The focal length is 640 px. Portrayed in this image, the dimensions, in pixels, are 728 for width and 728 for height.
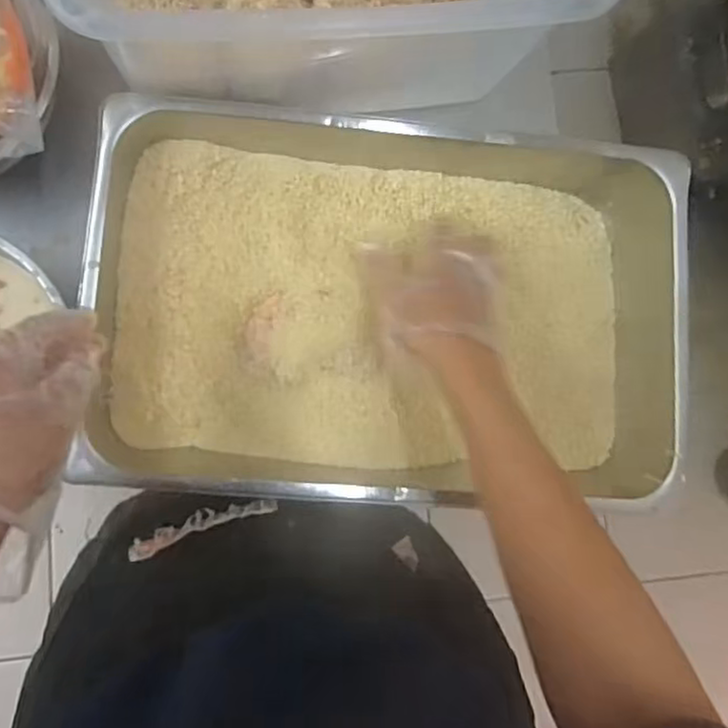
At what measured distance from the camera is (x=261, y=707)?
0.38 m

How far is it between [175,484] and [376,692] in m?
0.23

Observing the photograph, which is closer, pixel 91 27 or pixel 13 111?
pixel 91 27

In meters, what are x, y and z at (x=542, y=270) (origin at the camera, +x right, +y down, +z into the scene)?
(0.179, -0.099, 0.662)

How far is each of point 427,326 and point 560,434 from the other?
23.9cm

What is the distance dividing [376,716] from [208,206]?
0.42 meters

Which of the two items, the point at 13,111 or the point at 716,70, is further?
the point at 716,70

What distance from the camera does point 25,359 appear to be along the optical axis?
37.3 centimetres

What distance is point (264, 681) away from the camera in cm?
38.6

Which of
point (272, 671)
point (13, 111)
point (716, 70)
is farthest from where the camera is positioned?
point (716, 70)

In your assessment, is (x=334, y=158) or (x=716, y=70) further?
(x=716, y=70)

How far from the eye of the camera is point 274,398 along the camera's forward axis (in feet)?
1.94

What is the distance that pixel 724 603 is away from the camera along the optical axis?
168.5cm

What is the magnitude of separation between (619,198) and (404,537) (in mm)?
396

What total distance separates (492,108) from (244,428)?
17.09 inches

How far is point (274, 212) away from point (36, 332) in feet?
0.89

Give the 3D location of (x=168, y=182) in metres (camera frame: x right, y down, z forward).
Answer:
(-0.184, -0.171, 0.571)

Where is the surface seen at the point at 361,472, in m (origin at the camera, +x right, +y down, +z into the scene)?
(-0.005, 0.094, 0.605)

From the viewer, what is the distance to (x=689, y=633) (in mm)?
1741

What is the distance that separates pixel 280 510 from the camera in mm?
544

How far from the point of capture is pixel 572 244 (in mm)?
660

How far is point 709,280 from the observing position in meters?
1.58

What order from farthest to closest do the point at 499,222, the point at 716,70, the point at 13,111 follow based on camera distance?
the point at 716,70 > the point at 499,222 > the point at 13,111
